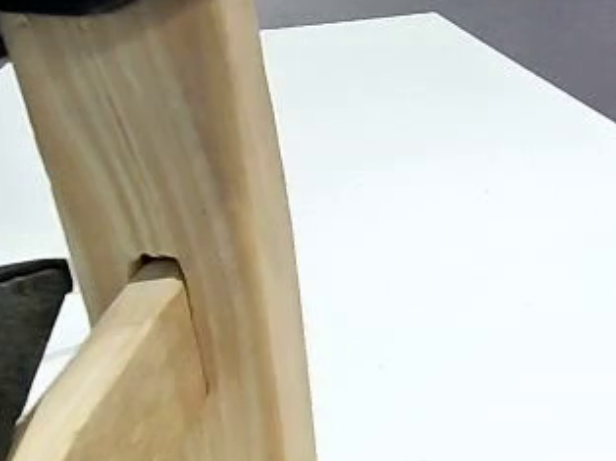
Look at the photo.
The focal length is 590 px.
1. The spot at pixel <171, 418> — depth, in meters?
Maybe 0.102 m.
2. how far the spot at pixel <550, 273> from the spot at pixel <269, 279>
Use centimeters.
About 25.8 cm apart.
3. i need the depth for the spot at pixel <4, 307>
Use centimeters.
8.2 cm.
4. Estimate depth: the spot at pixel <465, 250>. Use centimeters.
It's 33.8 cm away.
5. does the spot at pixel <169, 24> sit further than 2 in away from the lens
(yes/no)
Yes
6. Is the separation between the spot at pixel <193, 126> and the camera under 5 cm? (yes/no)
No
